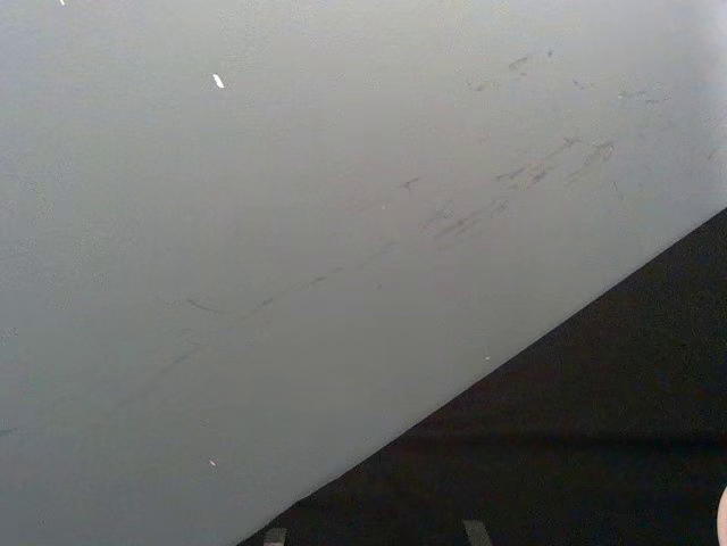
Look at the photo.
the depth at the spot at (201, 184)?
A: 0.332 m
B: 0.168 m
A
How far does the spot at (77, 461) lie from the point of view of this shot?
A: 0.319 m
B: 1.819 m
C: 0.570 m
D: 1.018 m
A
The spot at (59, 464) from the spot at (201, 184), distance?
A: 0.224 m
B: 0.373 m
A
Distance of the spot at (373, 66) relative to the spot at (570, 120)?
A: 0.151 m
B: 0.218 m
B
Under 0.17 m from the camera, the spot at (373, 66)?
A: Yes
B: No
B
Tell me the distance between the camera and the spot at (570, 120).
A: 0.234 m
B: 0.451 m
B
What depth does the camera see the spot at (59, 464) at?
A: 0.507 m
B: 0.315 m
C: 0.196 m
D: 0.815 m
B
Tell me the distance from the viewpoint to the spot at (193, 358).
A: 0.342 m
B: 0.568 m
A
